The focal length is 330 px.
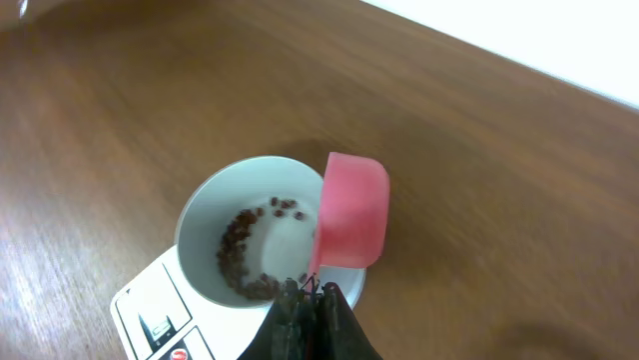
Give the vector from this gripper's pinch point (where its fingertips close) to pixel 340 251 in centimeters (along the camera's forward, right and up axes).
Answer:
(1.5, 0.8, 1.1)

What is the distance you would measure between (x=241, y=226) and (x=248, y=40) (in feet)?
1.18

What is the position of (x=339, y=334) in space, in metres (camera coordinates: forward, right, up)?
(0.063, 0.005, -0.030)

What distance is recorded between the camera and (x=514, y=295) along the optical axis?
0.851 feet

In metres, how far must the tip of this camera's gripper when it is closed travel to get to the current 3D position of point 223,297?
0.16

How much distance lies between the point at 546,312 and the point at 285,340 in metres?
0.27

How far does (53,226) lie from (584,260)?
1.772 ft

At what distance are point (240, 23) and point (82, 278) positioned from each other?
0.44 m

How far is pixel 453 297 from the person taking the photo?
0.872 feet

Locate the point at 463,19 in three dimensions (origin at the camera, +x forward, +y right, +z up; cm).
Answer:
(42.0, 19.2, 20.9)

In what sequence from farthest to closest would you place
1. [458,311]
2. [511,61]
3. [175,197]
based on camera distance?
[511,61] > [175,197] > [458,311]

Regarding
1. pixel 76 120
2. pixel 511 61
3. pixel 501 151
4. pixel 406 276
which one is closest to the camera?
pixel 406 276

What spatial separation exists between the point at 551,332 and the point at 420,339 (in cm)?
9.6

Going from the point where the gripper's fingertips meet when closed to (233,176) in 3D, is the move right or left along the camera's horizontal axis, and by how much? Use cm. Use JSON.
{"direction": "left", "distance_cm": 6.9}

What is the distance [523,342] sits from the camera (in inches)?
9.50

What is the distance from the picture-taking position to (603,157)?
0.31 meters

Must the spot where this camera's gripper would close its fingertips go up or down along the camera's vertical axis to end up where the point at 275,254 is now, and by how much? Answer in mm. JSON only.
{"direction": "down", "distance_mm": 27}

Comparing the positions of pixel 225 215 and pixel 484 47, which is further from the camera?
pixel 484 47

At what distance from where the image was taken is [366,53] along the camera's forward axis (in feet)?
1.49

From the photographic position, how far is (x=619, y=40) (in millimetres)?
314

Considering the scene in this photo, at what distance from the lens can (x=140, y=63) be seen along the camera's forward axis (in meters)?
0.54

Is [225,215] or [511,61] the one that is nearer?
[225,215]

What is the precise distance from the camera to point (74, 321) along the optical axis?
30.7 centimetres

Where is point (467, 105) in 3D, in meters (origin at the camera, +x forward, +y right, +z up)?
(0.375, 0.175, 0.086)

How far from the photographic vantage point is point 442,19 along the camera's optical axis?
443 millimetres

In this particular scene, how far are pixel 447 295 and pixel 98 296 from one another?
0.33 meters

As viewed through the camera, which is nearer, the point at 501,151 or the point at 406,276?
the point at 406,276
